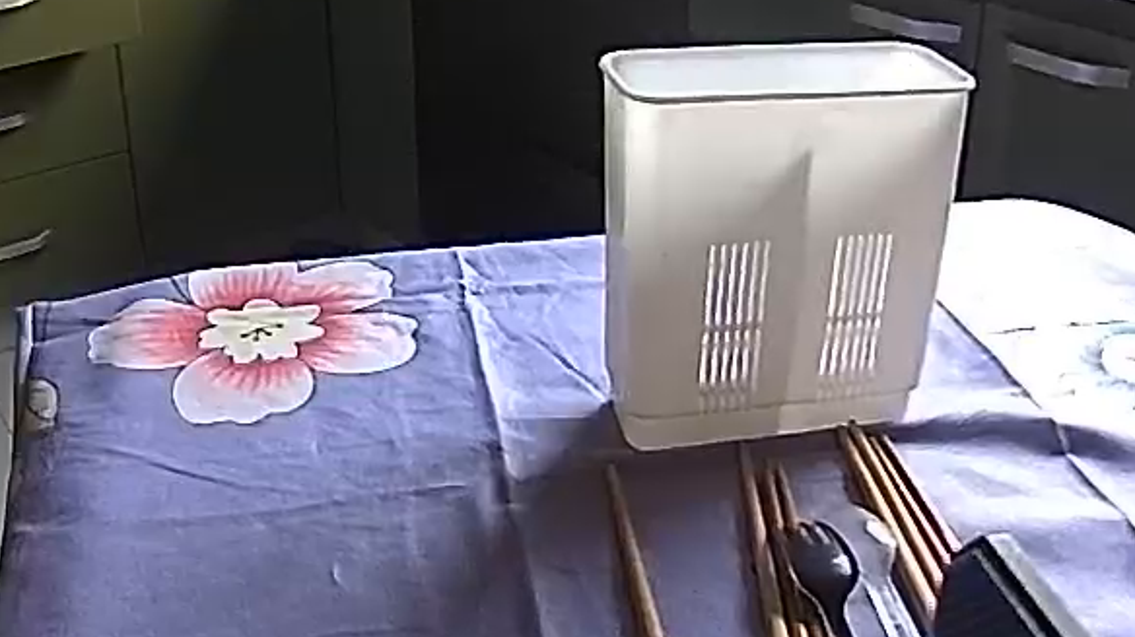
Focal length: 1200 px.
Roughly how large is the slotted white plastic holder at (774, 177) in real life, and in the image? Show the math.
Real size ~ 16.6 cm
Edges: (785, 46), (791, 432)
Apparent size = sqrt((791 - 785)**2 + (432 - 46)**2) = 386 px
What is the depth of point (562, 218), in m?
1.749
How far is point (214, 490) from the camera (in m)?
0.490
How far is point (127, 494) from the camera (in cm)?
48.7
